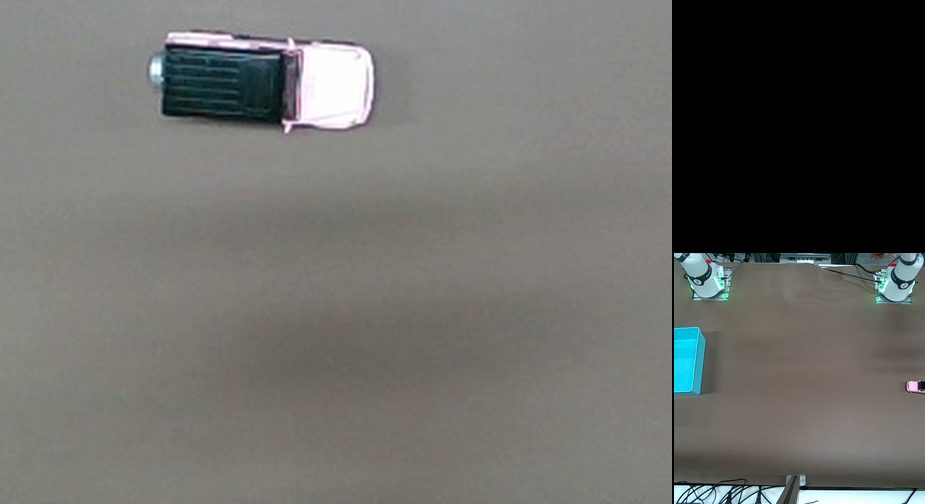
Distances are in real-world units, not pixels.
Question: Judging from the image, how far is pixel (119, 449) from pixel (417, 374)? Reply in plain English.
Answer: Pixel (417, 374) lies at a distance from pixel (119, 449) of about 8.3 in.

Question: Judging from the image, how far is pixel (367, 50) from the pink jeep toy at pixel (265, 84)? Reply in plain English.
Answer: The pink jeep toy at pixel (265, 84) lies at a distance from pixel (367, 50) of about 3.0 in.

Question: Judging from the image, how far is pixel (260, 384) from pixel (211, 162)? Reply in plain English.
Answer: Pixel (211, 162) lies at a distance from pixel (260, 384) of about 6.1 in.

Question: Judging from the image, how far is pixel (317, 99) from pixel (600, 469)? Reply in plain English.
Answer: Pixel (600, 469) lies at a distance from pixel (317, 99) of about 12.7 in.

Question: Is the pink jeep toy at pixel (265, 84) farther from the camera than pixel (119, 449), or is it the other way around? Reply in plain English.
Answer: Between the pink jeep toy at pixel (265, 84) and pixel (119, 449), the more distant from the lens is pixel (119, 449).

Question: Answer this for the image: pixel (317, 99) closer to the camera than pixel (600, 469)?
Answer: Yep.

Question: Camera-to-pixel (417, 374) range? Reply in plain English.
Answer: Seen from the camera, pixel (417, 374) lies at a depth of 24.2 in.

